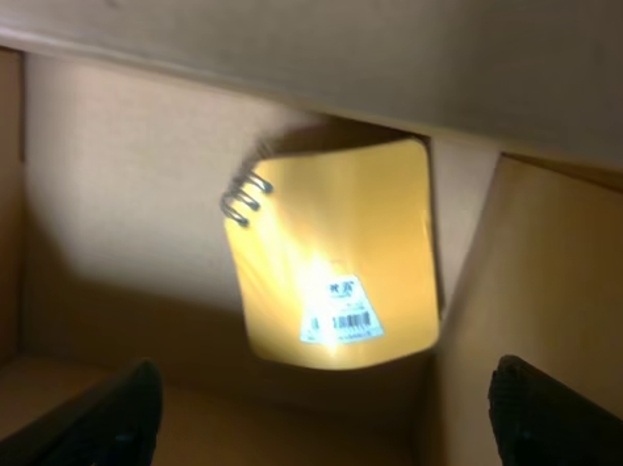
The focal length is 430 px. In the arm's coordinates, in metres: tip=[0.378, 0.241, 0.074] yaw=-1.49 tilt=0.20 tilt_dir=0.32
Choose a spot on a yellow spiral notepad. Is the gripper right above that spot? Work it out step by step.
Yellow spiral notepad: pixel (327, 210)
Where the gripper would land: (330, 292)
Gap right in the picture ≈ -0.001 m
Gap up in the picture ≈ 0.029 m
Picture right, in the arm's axes = (cos(yaw), sin(yaw)) = (cos(-1.49), sin(-1.49)) = (0.081, -0.997)
Picture up, in the arm's axes = (-sin(yaw), cos(yaw)) = (0.997, 0.081)
Move = gap right × picture right + gap up × picture up = -0.001 × (0.081, -0.997) + 0.029 × (0.997, 0.081) = (0.029, 0.003) m
Goal = tip + move = (0.378, 0.241) + (0.029, 0.003) = (0.407, 0.244) m
Distance to move = √(0.029² + 0.003²) = 0.029 m
Lined up (within 0.02 m)? 0.029 ≥ 0.02, so no
